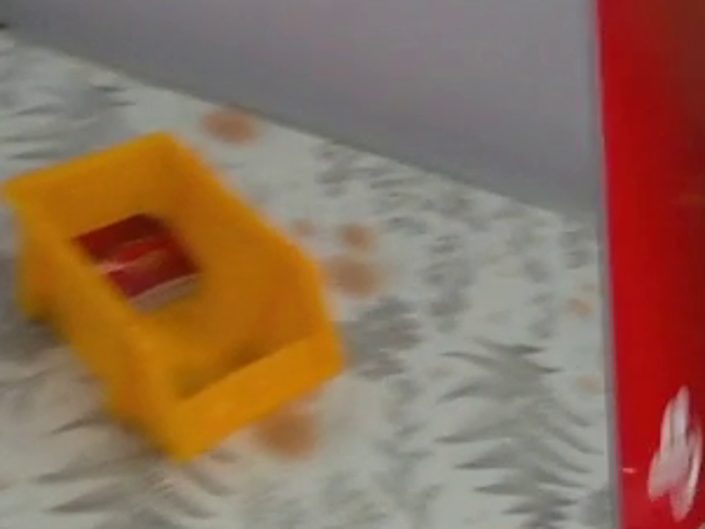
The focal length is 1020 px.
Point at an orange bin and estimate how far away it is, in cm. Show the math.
Location: (223, 335)
Opposite edges: (59, 163), (275, 408)
Apparent size = √((275 − 59)² + (408 − 163)²) = 327 px
Actual size ≈ 18.6 cm
Depth = focal length × actual size / apparent size = 1020 × 18.6 / 327 = 58.0 cm
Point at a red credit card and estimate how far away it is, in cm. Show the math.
Location: (132, 249)
Opposite edges: (112, 224), (174, 297)
Apparent size = √((174 − 112)² + (297 − 224)²) = 96 px
Actual size ≈ 6.1 cm
Depth = focal length × actual size / apparent size = 1020 × 6.1 / 96 = 64.8 cm
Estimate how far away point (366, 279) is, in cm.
68.5
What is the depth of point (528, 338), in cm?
67.8
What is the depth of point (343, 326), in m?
0.65
